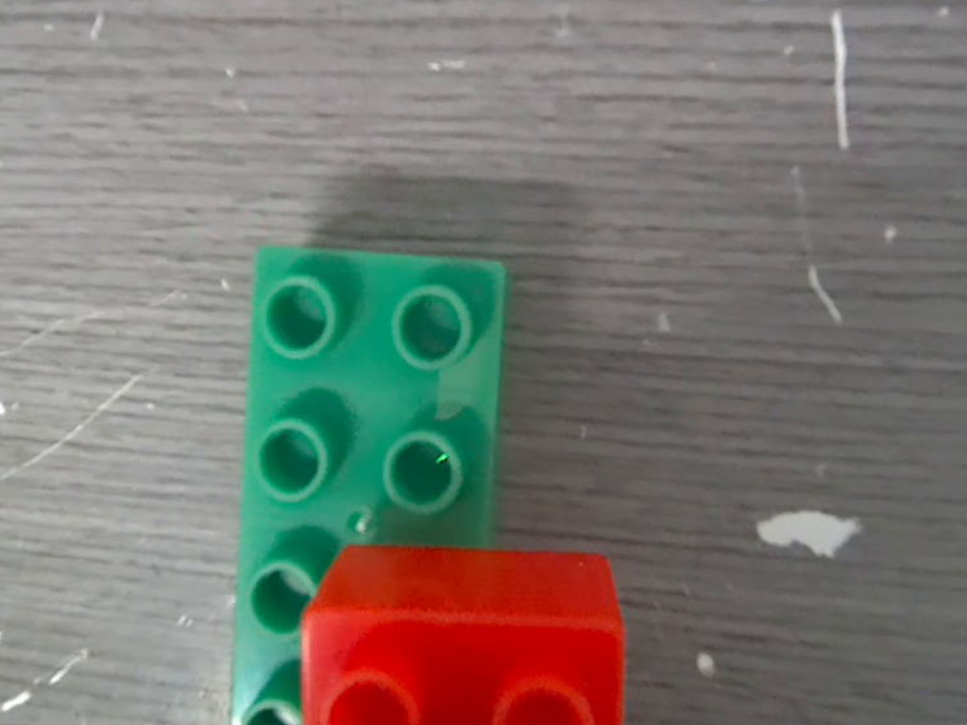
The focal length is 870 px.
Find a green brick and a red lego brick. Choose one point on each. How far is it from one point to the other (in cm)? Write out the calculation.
Green brick: pixel (373, 339), depth: about 10.0 cm
Red lego brick: pixel (459, 654), depth: about 8.2 cm
Offset across the image: about 2.9 cm
Depth offset = 10.0 - 8.2 = 1.8 cm
Distance = sqrt(offset across the image^2 + depth offset^2) = sqrt(2.9^2 + 1.8^2) = 3.4 cm
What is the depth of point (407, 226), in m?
0.116
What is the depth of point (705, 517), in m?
0.113
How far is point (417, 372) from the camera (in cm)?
9.9
